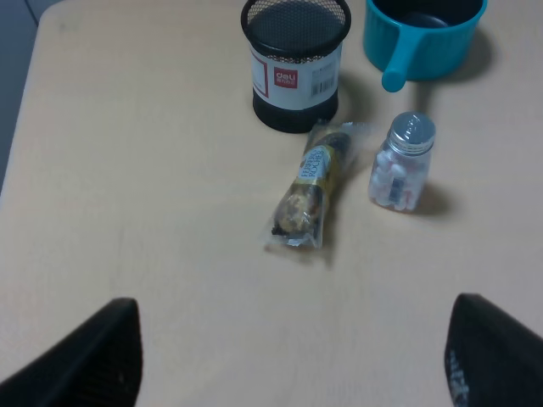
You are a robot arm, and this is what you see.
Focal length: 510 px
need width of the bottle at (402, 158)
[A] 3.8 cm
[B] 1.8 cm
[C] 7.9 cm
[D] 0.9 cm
A
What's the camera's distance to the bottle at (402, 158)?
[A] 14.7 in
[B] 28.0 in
A
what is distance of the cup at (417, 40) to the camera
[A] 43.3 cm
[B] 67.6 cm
A
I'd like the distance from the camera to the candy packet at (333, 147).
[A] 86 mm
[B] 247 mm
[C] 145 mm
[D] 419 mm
D
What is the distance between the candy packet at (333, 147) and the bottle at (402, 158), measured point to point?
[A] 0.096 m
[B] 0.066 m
B
